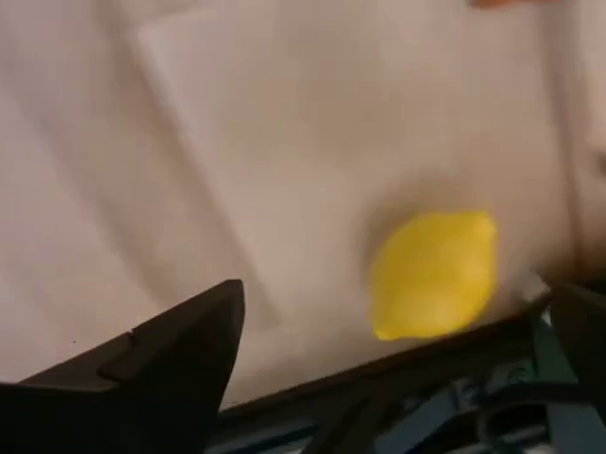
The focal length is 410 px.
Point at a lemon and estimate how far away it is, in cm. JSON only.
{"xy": [432, 273], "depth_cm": 15.8}
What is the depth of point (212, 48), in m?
0.139
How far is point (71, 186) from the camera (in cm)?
15.6
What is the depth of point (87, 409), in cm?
5.1
